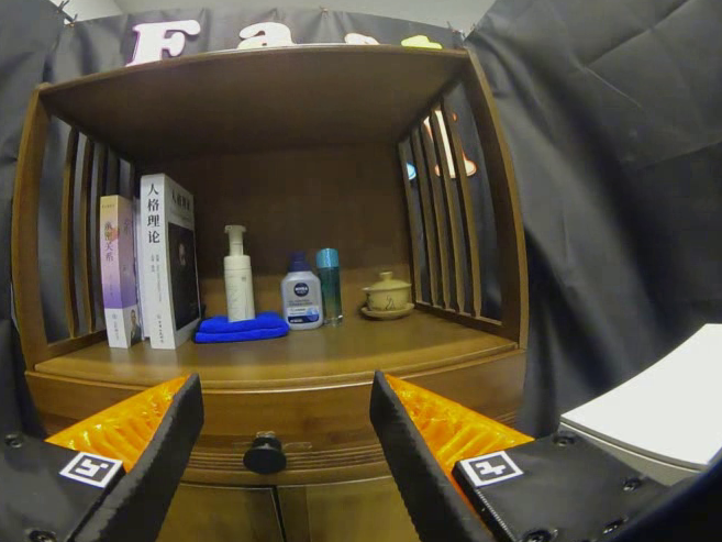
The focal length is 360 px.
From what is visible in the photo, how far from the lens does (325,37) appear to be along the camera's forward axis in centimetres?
104.0

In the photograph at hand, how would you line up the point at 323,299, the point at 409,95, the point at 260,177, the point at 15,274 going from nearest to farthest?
1. the point at 15,274
2. the point at 409,95
3. the point at 323,299
4. the point at 260,177

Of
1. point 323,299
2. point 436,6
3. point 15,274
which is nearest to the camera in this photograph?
point 15,274

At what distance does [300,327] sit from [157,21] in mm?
1340

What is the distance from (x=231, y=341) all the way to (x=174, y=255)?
6.30 inches

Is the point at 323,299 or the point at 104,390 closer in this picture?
the point at 104,390

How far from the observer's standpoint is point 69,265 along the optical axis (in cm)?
35.9

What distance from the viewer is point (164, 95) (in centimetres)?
35.6

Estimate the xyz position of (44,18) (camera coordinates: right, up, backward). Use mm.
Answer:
(-1135, 1083, -582)

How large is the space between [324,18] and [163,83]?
111.7 centimetres

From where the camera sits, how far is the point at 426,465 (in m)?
0.09

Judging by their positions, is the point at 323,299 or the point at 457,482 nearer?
the point at 457,482

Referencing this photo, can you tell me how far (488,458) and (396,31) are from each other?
61.97 inches

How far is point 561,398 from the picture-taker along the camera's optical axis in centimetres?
91.1

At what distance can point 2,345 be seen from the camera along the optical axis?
0.52m

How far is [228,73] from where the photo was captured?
13.37 inches

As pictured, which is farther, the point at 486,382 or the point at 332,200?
the point at 332,200

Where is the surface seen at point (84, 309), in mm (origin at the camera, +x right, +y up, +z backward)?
(-390, -76, -403)

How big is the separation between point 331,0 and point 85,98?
177.2 centimetres

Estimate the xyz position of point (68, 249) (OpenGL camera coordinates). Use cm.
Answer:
(-37.8, 2.3, -35.7)

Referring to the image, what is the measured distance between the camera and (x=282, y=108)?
46.3 centimetres

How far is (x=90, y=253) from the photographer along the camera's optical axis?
413 millimetres

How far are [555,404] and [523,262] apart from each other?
2.833ft
